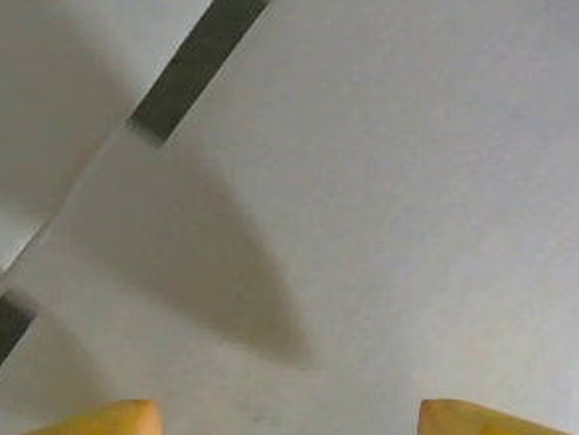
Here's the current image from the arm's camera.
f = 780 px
Operator: From where this photo was taken, how far away is the surface at (232,250)?
a: 7.3 cm
b: 10.6 cm
Robot: b
Operator: How far does the camera sit from the paper box near (493,68)?
a: 11.4 cm
b: 17.8 cm
Robot: a
Operator: What's the camera depth reading for the surface at (433,103)?
a: 11.2 cm
b: 6.2 cm
Robot: a
Operator: Any idea how far the paper box near (493,68) is from the surface at (159,93)?
a: 3.2 cm
b: 5.0 cm
c: 7.6 cm
Robot: b
